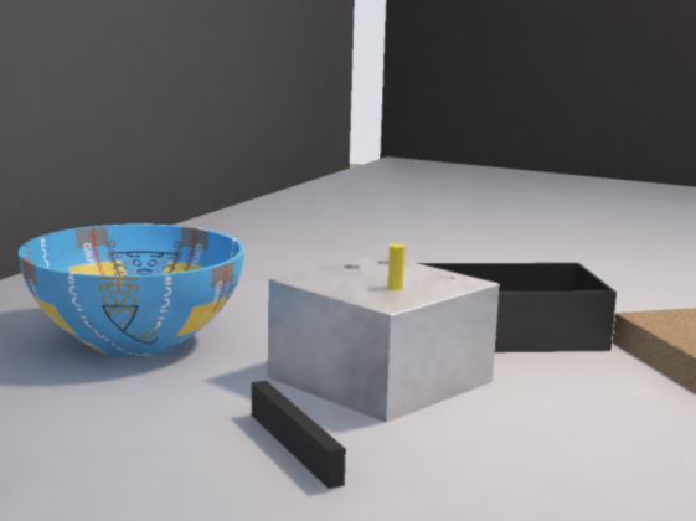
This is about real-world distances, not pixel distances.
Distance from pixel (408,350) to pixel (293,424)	4.3 in
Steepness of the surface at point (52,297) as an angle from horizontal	71°
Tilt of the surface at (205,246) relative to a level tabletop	79°
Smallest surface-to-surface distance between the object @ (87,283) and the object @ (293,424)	3.9 in
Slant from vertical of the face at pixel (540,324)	0°
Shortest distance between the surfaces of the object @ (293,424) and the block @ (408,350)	1.9 in
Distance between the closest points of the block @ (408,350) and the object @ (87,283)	1.7 in
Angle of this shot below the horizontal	14°
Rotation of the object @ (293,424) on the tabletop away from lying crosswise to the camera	64°
